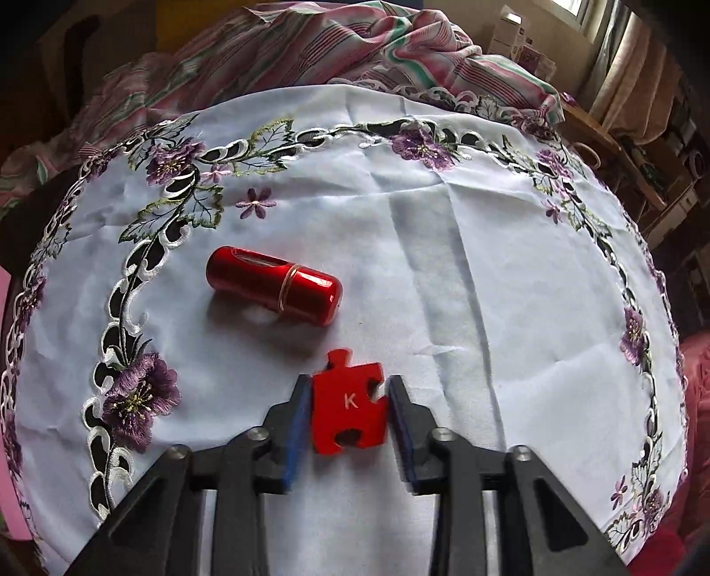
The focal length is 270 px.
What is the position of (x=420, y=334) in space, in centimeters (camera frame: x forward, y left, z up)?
(14.1, -3.8, -1.3)

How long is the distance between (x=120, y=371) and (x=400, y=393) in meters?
0.154

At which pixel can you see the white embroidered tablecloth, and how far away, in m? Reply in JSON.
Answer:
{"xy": [443, 275], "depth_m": 0.155}

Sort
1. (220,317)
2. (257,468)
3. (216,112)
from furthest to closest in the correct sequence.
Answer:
(216,112)
(220,317)
(257,468)

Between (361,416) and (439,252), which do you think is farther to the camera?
(439,252)

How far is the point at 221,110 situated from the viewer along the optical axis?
21.6 centimetres

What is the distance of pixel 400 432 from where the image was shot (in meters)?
0.085

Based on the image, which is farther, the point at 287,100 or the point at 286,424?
the point at 287,100

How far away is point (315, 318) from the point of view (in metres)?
0.126

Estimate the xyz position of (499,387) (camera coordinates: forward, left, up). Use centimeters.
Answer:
(12.9, -8.3, -4.3)

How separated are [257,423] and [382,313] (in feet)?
0.279

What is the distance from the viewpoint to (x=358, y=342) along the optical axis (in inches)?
5.40

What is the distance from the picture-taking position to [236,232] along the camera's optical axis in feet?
0.523

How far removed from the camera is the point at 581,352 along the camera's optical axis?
14.3 centimetres

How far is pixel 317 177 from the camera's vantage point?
18.0cm

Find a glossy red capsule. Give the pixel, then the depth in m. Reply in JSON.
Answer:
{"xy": [273, 286], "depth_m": 0.123}

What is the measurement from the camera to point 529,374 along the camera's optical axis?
0.134 m

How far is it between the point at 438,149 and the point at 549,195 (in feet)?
0.424

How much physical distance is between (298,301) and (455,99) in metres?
0.336
